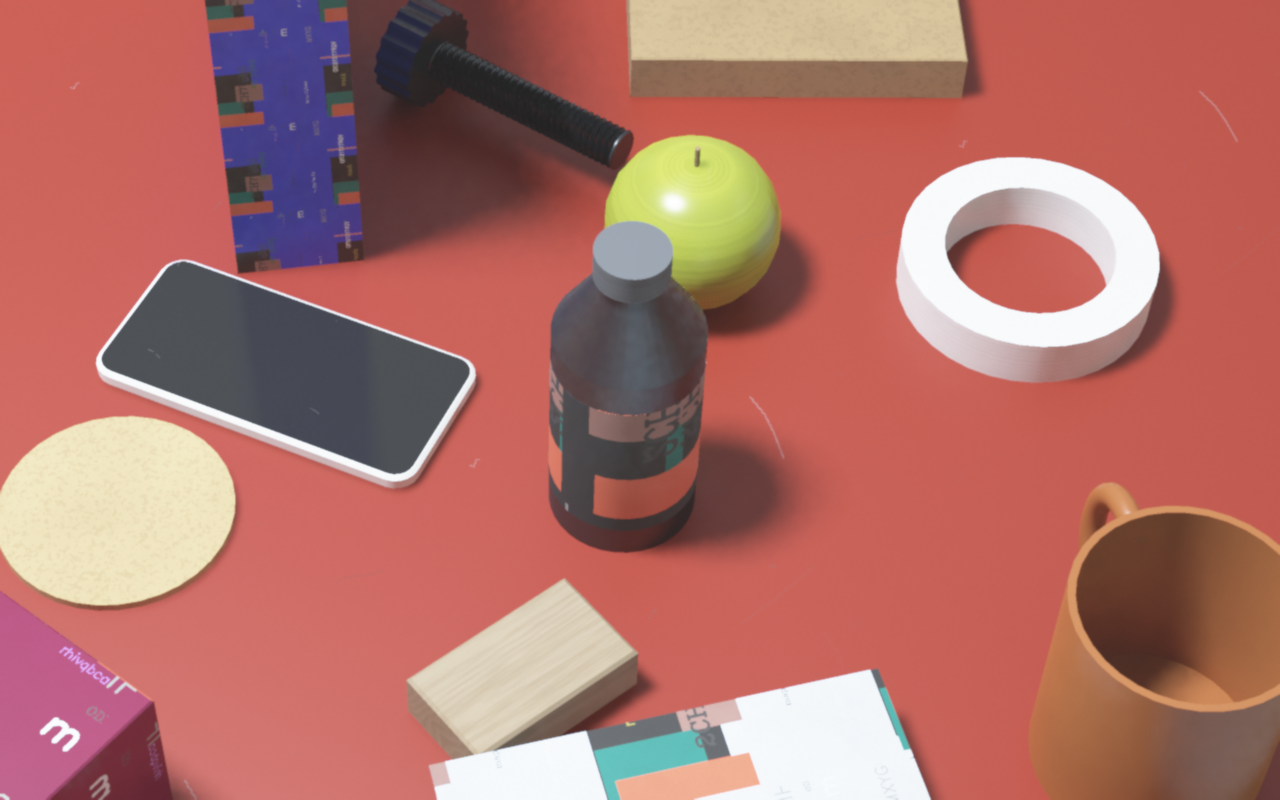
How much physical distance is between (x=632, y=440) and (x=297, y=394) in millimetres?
171

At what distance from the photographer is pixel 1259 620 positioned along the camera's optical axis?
1015mm

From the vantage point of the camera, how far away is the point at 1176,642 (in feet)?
3.47

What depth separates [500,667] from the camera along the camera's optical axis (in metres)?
1.03

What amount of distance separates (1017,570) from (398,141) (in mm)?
358

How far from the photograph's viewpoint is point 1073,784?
3.306ft

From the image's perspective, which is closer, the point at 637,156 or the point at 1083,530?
the point at 1083,530

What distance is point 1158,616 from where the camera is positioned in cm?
104.7

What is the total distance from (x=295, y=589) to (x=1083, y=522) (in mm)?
315

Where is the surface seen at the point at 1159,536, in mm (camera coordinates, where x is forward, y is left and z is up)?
(1007, -195, -51)

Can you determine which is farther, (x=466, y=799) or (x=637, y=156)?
(x=637, y=156)

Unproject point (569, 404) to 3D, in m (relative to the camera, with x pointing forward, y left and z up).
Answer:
(1.039, 0.027, -0.002)

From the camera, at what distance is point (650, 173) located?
1142 mm

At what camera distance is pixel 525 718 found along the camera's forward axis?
3.331ft

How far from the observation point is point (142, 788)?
0.98 meters

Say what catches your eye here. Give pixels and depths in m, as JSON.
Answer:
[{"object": "phone", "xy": [288, 373], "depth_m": 1.141}, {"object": "coaster", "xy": [116, 513], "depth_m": 1.096}]

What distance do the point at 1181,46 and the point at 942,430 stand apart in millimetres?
278

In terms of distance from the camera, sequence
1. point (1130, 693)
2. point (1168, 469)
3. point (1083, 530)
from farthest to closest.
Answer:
1. point (1168, 469)
2. point (1083, 530)
3. point (1130, 693)
